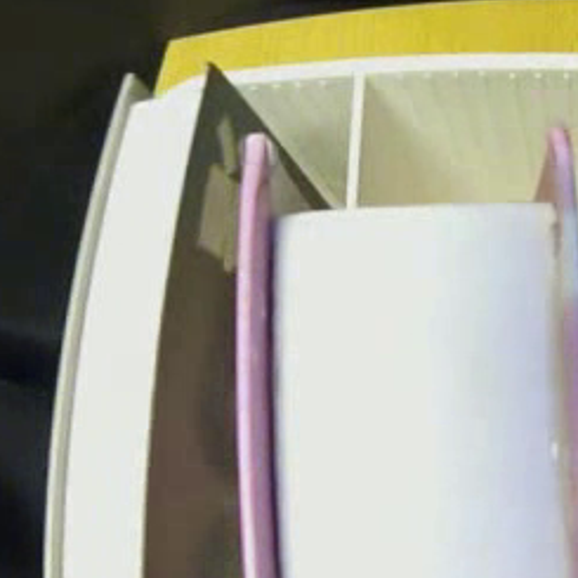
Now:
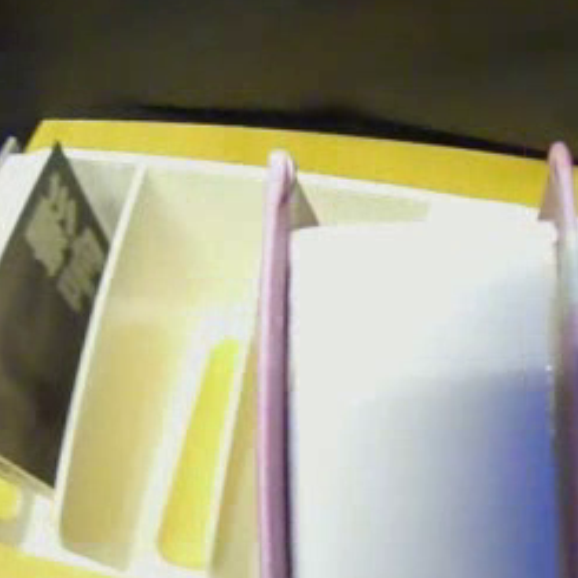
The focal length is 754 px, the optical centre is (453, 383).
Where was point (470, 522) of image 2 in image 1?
moved
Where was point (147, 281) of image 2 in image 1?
hidden
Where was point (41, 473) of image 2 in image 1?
hidden
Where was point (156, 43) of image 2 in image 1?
out of view
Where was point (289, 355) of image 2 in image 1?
moved
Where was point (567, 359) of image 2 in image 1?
moved
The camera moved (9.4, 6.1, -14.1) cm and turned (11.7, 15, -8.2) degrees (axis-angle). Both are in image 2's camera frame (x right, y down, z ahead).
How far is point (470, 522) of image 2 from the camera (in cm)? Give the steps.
In image 1: it moved, so can't triangulate
Estimated depth: about 8.5 cm
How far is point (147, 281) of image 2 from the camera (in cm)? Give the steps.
In image 1: hidden, so can't triangulate
Estimated depth: about 42.3 cm
